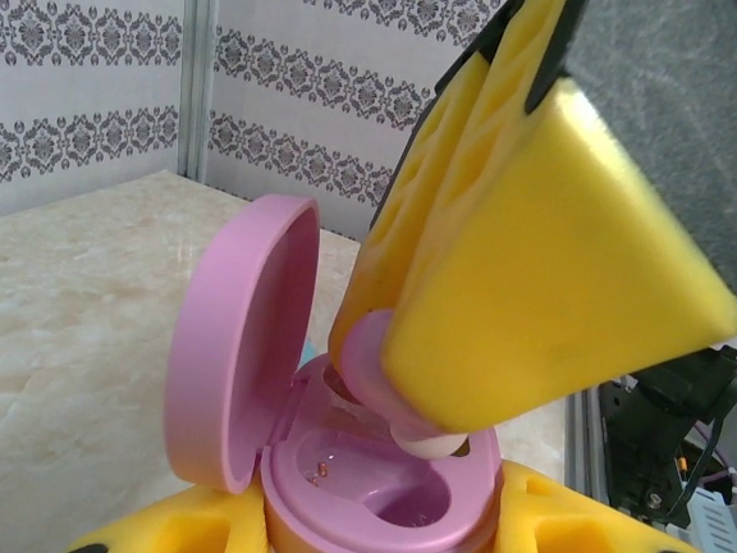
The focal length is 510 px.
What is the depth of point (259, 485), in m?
0.08
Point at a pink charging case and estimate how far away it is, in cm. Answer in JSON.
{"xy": [378, 528], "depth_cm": 6.8}
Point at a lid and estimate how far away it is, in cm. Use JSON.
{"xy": [241, 325], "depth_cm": 6.0}
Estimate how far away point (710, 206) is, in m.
0.05
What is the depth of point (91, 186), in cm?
74.1
